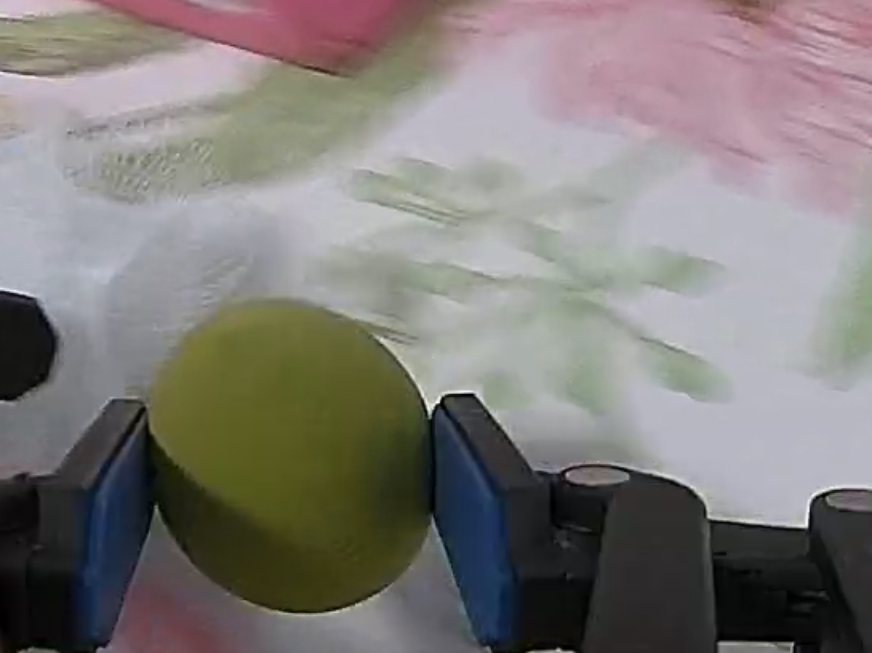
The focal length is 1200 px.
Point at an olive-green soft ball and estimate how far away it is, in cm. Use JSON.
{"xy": [290, 436], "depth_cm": 13.2}
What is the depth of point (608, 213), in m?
0.244
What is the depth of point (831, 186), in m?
0.226
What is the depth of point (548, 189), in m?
0.254
